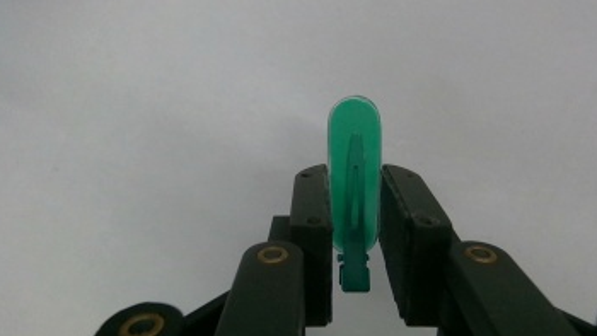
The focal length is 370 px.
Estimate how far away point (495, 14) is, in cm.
14.4
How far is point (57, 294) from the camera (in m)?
0.159
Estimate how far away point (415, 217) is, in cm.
7.6
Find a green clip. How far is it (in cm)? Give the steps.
Location: (353, 121)
Edges: (354, 98), (354, 290)
Span in pixels = 290 - 98 = 192 px
Physical span ≈ 4.7 cm
Depth = focal length * physical span / span in pixels = 370 * 4.7 / 192 = 9.1 cm
